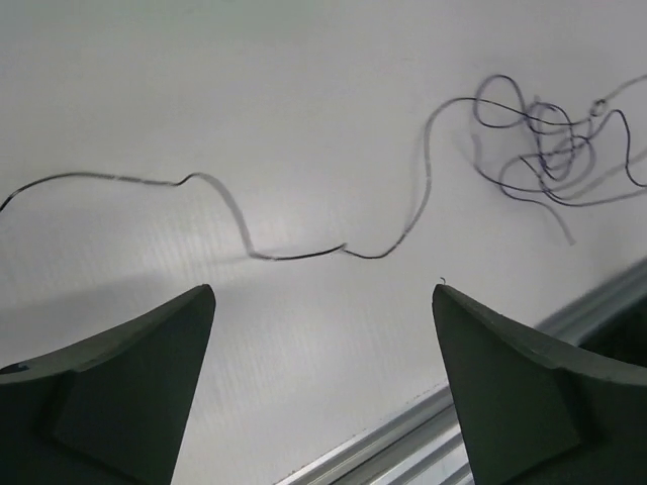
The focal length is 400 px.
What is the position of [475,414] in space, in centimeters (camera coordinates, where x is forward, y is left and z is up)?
(10.9, -4.2, -4.6)

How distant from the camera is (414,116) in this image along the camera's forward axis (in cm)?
33.4

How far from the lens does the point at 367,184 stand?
1.007ft

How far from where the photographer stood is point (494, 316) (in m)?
0.108

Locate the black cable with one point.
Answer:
(303,255)

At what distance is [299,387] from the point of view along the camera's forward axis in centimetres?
27.2

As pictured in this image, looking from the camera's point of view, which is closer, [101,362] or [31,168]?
[101,362]

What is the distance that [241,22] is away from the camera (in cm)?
26.3

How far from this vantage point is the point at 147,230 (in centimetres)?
22.9

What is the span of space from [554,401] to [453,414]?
1.001ft

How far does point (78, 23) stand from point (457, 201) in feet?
0.985

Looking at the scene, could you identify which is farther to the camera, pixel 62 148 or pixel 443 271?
pixel 443 271

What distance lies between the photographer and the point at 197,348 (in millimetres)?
132

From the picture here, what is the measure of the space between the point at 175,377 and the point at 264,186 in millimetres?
171

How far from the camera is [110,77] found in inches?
8.79

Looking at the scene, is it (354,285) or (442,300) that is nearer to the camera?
(442,300)

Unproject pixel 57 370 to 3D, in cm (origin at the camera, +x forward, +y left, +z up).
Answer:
(7.2, 4.9, -2.2)

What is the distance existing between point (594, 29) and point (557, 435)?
590mm
